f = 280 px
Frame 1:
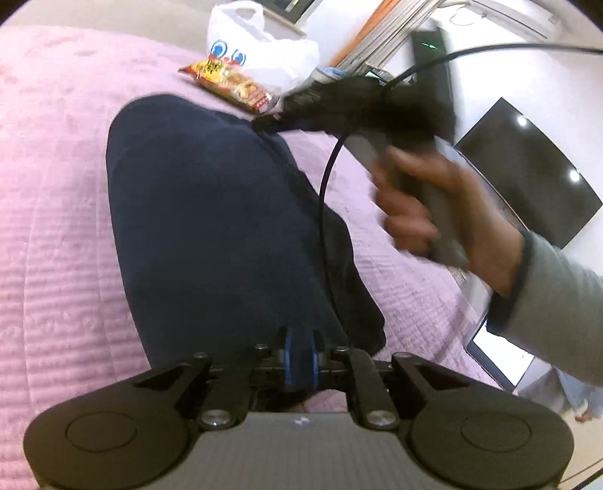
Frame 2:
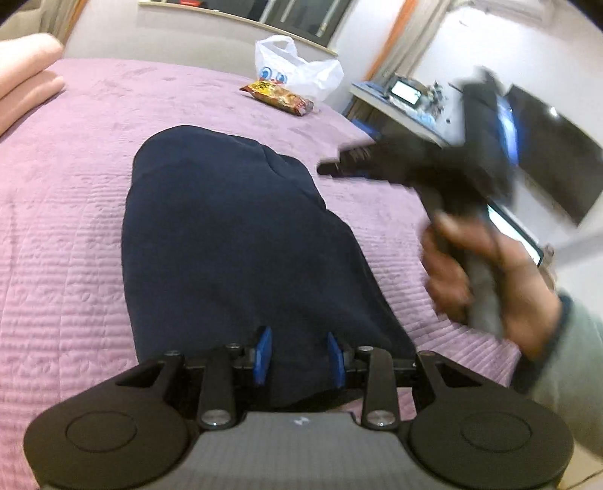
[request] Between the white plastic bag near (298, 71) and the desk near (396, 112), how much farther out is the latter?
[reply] 23.6 inches
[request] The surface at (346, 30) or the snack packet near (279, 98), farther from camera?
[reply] the surface at (346, 30)
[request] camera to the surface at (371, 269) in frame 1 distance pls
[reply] 14.5 inches
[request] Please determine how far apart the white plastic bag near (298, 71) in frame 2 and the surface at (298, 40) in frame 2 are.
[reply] 41.7 inches
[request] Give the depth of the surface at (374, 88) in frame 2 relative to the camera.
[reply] 79.0 inches
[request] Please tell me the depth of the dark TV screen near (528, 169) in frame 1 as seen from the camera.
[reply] 50.9 inches
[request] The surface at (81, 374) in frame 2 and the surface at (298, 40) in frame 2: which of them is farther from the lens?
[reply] the surface at (298, 40) in frame 2
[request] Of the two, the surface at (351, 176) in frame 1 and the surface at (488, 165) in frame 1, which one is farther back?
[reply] the surface at (488, 165) in frame 1
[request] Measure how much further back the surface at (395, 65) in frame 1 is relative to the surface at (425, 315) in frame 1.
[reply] 56.3 inches
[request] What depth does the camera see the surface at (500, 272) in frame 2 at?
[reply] 6.6 inches
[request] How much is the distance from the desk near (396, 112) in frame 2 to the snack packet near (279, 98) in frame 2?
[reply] 47.1 inches
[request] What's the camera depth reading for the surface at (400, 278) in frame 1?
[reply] 15.9 inches
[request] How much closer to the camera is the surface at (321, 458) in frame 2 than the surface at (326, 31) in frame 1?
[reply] 58.6 inches
